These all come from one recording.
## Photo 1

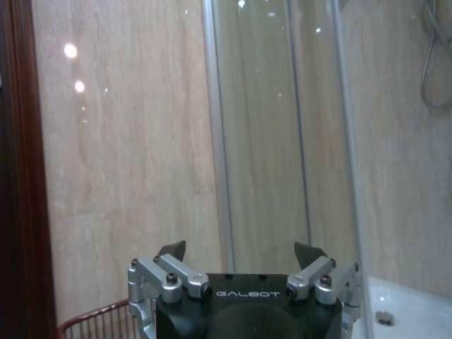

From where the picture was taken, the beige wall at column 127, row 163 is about 69 centimetres away.
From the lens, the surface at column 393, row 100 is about 106 centimetres away.
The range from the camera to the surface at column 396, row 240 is 106 centimetres.
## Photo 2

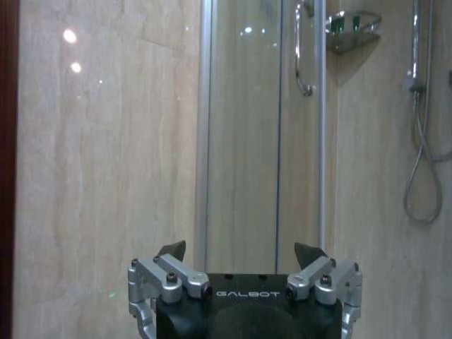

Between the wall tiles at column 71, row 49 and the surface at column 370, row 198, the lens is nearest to the wall tiles at column 71, row 49.
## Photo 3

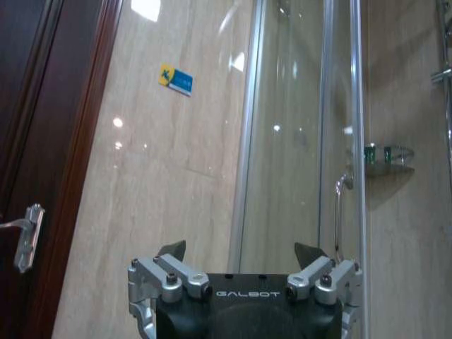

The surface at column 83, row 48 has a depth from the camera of 79 centimetres.
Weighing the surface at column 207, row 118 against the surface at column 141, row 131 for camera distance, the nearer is the surface at column 141, row 131.
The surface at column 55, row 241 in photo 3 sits 61 centimetres from the camera.
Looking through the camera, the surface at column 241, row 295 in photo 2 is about 12 centimetres away.
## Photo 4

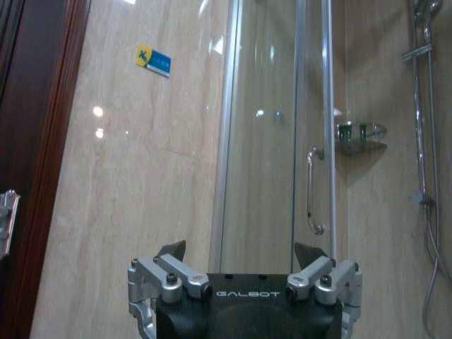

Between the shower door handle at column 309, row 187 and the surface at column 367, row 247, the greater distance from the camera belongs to the surface at column 367, row 247.
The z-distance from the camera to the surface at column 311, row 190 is 54 centimetres.
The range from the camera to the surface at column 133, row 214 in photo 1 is 69 centimetres.
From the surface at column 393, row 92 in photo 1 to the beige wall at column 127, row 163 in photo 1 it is 115 centimetres.
